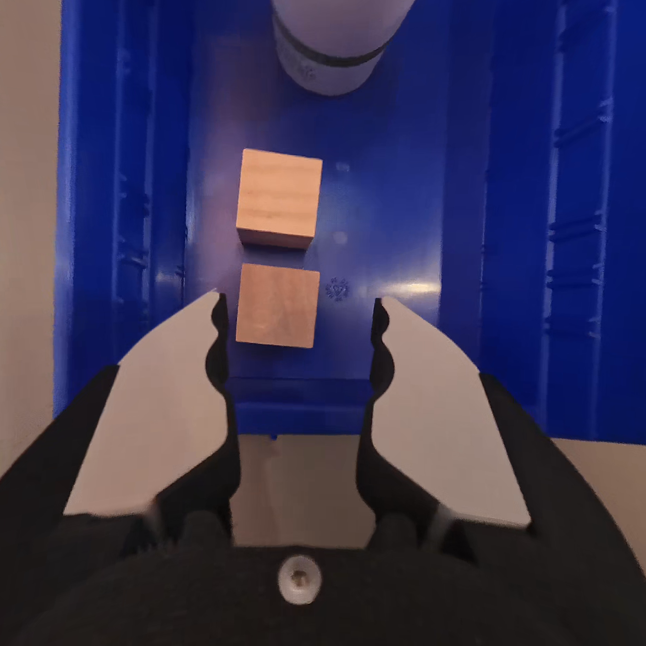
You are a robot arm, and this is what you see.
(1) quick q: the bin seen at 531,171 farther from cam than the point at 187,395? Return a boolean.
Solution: true
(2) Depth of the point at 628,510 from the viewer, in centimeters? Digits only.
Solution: 26.2
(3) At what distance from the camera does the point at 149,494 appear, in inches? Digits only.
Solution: 2.4
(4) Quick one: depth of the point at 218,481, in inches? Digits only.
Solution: 2.7
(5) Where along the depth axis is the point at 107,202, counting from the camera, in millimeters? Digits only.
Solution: 130
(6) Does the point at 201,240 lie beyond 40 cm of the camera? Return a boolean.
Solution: false
